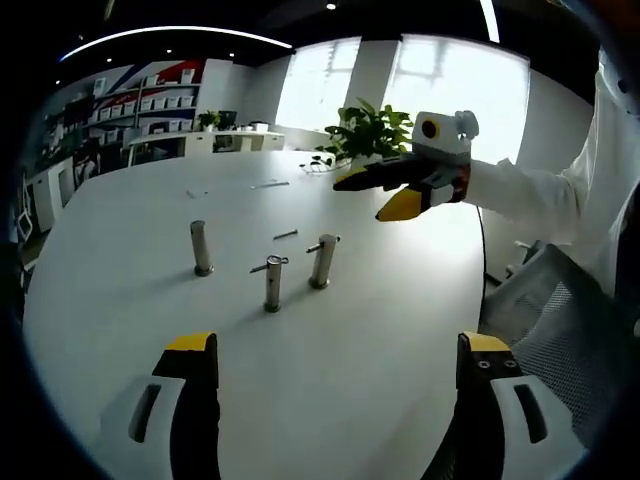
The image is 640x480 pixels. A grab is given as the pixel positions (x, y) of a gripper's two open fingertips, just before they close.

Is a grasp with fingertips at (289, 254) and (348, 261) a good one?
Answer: Yes

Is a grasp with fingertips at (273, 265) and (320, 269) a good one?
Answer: No

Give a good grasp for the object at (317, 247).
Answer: [[303, 248], [342, 275]]

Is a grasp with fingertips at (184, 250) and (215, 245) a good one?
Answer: Yes

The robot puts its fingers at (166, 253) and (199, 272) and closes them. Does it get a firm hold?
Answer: No

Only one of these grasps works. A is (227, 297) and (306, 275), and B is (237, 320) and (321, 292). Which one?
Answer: A

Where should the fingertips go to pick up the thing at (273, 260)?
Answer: [[264, 271], [282, 300]]

